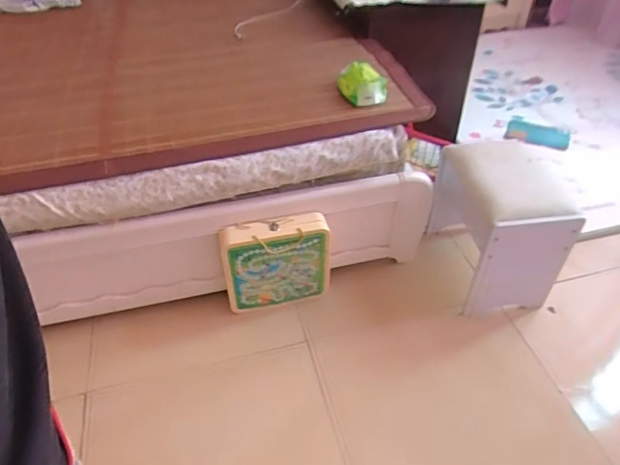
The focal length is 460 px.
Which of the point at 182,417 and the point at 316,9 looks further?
the point at 316,9

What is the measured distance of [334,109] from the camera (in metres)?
1.407

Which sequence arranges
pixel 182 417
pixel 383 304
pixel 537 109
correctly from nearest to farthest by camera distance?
1. pixel 182 417
2. pixel 383 304
3. pixel 537 109

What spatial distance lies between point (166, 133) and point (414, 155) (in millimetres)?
936

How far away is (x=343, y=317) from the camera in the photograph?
57.03 inches

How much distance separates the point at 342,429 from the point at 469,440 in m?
0.315

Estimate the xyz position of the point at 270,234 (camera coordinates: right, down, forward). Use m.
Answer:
(-0.109, 0.005, 1.287)

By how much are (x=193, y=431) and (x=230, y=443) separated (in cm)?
10.3

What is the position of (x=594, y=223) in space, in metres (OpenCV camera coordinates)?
(1.044, -0.035, 1.693)

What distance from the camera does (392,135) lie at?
1331mm

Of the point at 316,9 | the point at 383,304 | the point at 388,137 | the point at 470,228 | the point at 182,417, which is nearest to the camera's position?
the point at 182,417

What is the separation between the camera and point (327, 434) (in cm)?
118.8

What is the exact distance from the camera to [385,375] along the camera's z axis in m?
1.311

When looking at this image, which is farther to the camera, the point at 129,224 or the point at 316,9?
the point at 316,9

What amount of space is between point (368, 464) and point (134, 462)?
22.21 inches

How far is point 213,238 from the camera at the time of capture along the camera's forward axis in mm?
1328

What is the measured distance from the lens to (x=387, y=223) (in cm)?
148.3

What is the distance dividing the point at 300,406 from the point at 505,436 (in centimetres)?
51.7

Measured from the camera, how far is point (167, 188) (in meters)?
1.202

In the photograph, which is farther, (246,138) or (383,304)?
(383,304)

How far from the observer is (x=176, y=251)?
1.335m

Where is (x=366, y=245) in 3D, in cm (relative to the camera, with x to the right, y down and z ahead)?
(18.6, 4.2, 153.0)

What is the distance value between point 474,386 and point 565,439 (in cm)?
23.2
